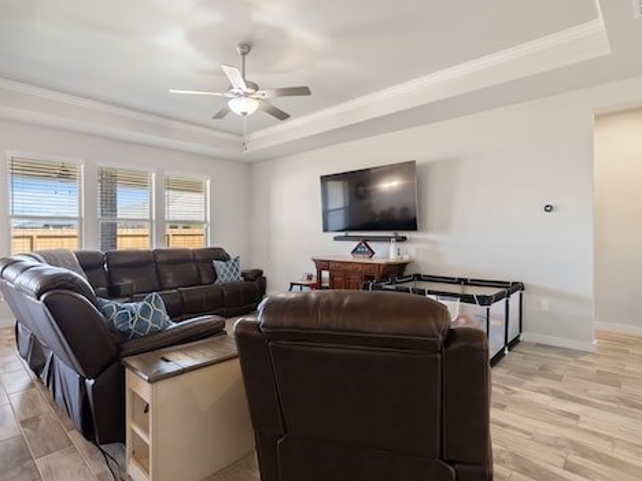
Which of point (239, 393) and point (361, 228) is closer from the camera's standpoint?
point (239, 393)

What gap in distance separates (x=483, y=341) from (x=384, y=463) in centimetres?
57

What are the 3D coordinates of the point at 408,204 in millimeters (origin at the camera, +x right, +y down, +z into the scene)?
(1129, -462, 4755)

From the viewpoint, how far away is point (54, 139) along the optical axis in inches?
185

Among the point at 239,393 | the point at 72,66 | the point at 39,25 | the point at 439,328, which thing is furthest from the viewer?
the point at 72,66

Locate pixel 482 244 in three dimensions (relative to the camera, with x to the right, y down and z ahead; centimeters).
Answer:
(191, 6, 435)

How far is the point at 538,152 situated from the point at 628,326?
2356 millimetres

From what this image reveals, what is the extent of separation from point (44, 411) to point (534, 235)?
4662 mm

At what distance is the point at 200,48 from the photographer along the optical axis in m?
3.27

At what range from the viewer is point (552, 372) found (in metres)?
3.13

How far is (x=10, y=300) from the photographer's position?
8.08 ft

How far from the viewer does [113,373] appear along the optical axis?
5.83ft

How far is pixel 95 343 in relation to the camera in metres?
1.70

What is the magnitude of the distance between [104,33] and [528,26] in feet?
11.7

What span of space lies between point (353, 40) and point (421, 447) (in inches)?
126

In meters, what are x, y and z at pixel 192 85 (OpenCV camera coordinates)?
(-1.49, -1.78, 4.08)

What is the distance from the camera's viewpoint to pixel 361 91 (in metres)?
4.36

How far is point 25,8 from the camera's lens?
2.64 meters

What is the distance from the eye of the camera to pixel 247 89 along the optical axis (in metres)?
3.23

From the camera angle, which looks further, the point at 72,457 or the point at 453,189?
the point at 453,189

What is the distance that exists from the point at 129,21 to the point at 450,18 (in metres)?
2.58

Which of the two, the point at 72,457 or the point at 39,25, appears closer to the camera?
the point at 72,457

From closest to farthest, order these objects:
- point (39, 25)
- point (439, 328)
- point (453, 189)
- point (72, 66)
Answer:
point (439, 328) < point (39, 25) < point (72, 66) < point (453, 189)
